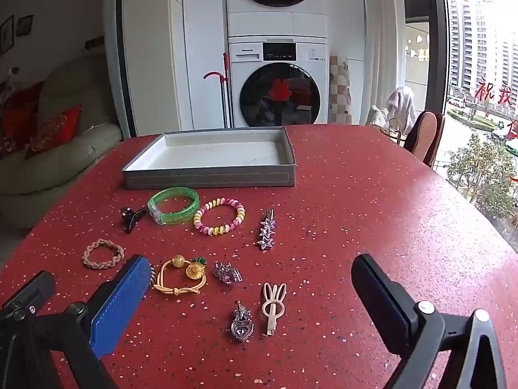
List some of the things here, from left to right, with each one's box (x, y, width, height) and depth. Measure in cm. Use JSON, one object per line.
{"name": "brown braided hair tie", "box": [82, 239, 43, 31], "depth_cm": 23.7}
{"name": "black hair clip", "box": [120, 207, 27, 27], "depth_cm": 28.5}
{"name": "gray rectangular tray", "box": [123, 127, 173, 62], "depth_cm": 45.6}
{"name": "green bangle", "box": [147, 187, 52, 38], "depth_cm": 29.6}
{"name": "yellow hair tie", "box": [153, 255, 53, 40], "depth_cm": 21.5}
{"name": "colorful beaded bracelet", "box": [193, 198, 52, 37], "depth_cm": 27.3}
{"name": "white washing machine", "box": [229, 36, 100, 91], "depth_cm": 130.1}
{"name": "silver heart hair clip", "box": [230, 301, 24, 41], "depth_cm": 16.7}
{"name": "silver star hair clip", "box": [257, 209, 19, 41], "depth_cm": 25.4}

